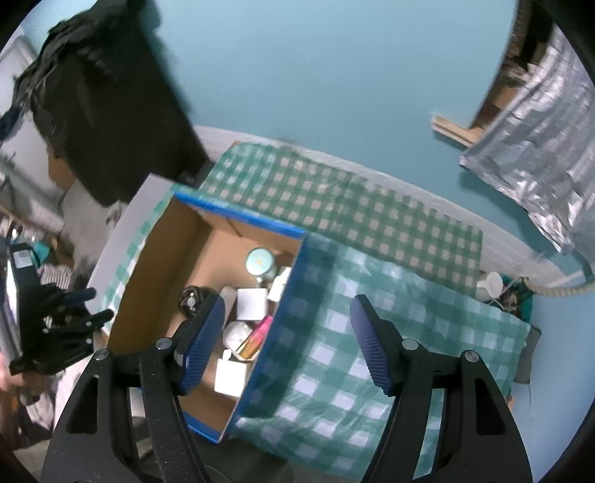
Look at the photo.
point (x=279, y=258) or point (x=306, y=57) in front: point (x=279, y=258)
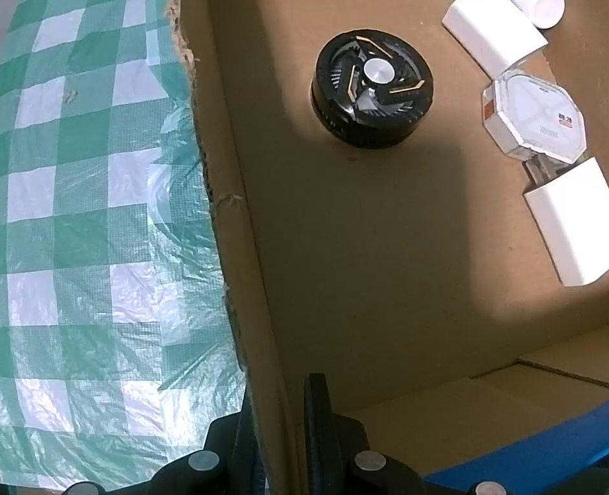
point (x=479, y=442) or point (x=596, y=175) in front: point (x=479, y=442)
